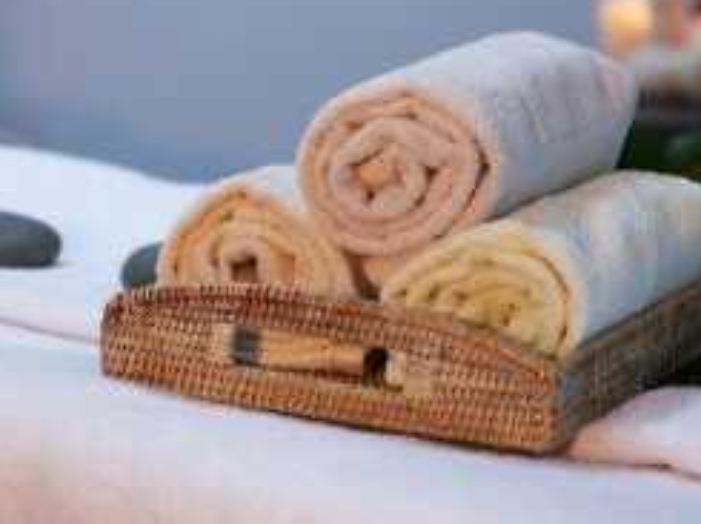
What's the z-distance of the peach towel at <459, 141> from the camera? Answer in meters. Its depth is about 2.24 metres.
Pixel <699, 84> closer than the wicker tray at <402, 359>? Write 1 for yes and 0 for no. 0
If I'm looking through this camera, how far away is pixel <582, 267>? Answer in meters. Roughly 2.20 metres from the viewpoint.
distance from camera to pixel <273, 322>? Answer in meters. 2.28 metres, roughly.
How far away does pixel <516, 399> sit from the point where this was shot? Answer in meters. 2.19 metres, roughly.
Measure pixel <273, 322> to the wicker tray at <402, 359>, straight line. Answer in meters. They're about 0.10 metres apart.
In the actual world, pixel <699, 84> is how far from pixel <516, 399>? Answer in meters. It comes to 1.68 metres.
